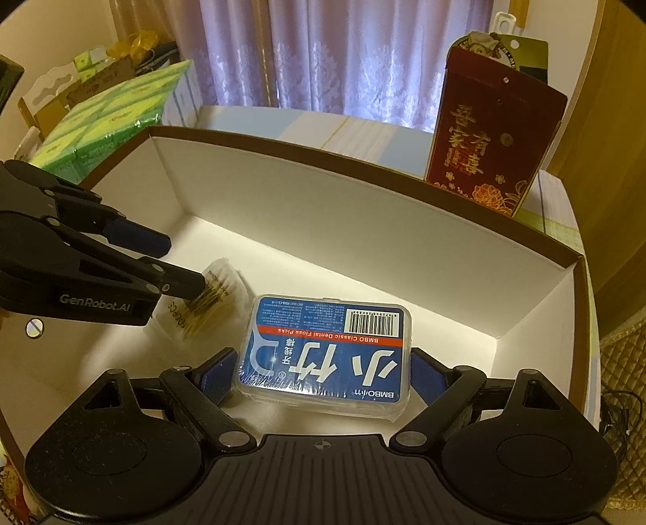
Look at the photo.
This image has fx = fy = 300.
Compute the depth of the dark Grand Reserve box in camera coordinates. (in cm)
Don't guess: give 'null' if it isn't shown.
null
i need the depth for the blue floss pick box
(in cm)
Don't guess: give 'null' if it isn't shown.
12.3 cm
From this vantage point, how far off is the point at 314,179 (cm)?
18.0 cm
